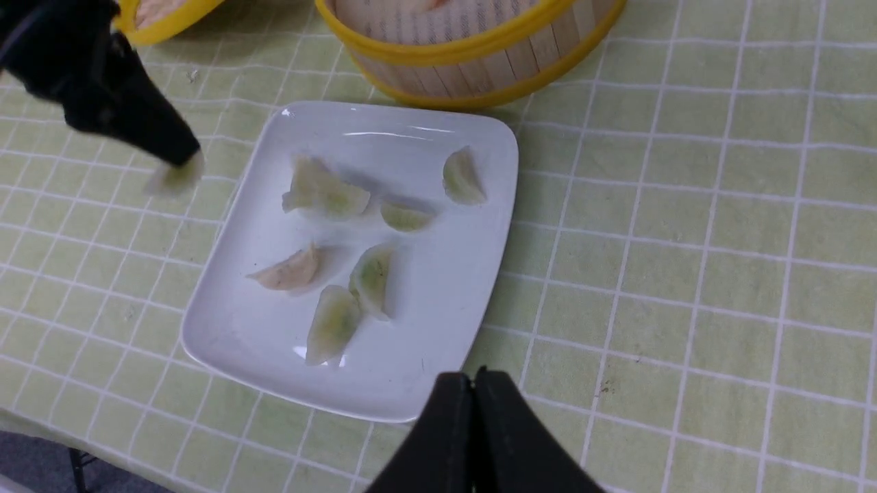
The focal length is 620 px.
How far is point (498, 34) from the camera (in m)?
0.425
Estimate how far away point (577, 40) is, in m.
0.456
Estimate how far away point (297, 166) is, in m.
0.511
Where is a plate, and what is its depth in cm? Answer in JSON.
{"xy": [385, 146], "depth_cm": 50.2}
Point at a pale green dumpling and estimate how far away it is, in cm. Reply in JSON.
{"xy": [333, 326], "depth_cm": 44.4}
